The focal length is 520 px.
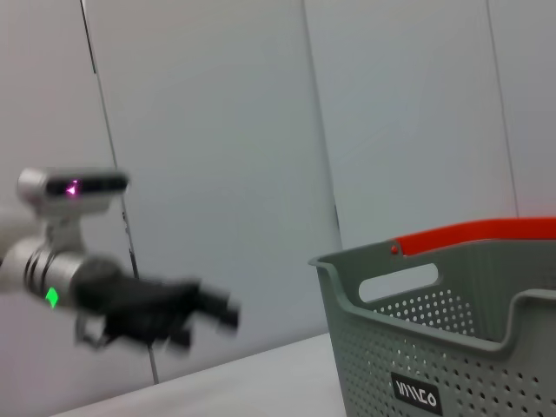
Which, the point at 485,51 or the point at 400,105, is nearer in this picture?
the point at 485,51

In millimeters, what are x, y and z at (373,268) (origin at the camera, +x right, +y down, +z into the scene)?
(102, 66, 591)

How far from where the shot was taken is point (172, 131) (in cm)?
88.2

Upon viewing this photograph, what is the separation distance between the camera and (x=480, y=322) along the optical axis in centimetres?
62.8

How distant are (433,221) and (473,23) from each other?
278 millimetres

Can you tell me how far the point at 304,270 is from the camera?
0.958 meters

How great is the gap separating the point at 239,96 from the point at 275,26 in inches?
5.71

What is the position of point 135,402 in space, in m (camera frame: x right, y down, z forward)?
(-0.220, 0.285, 0.787)

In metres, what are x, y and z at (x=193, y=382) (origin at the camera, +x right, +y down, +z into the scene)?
(-0.141, 0.271, 0.832)

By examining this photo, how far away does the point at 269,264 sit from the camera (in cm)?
93.7

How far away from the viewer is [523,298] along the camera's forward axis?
291 mm

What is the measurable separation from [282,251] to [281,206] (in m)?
0.081

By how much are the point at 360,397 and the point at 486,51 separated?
0.453 m

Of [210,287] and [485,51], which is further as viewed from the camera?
[210,287]

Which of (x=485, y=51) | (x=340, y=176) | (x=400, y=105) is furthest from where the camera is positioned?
(x=340, y=176)

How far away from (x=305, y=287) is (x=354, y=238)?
0.127 meters

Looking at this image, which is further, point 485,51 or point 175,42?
point 175,42

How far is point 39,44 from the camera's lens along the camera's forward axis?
0.820m

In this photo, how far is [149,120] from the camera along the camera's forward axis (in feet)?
2.858

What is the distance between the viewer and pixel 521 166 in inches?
25.66

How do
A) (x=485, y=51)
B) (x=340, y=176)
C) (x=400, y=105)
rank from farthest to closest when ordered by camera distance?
(x=340, y=176) → (x=400, y=105) → (x=485, y=51)

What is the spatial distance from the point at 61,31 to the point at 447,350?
0.757 m

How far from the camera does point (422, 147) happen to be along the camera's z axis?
788mm
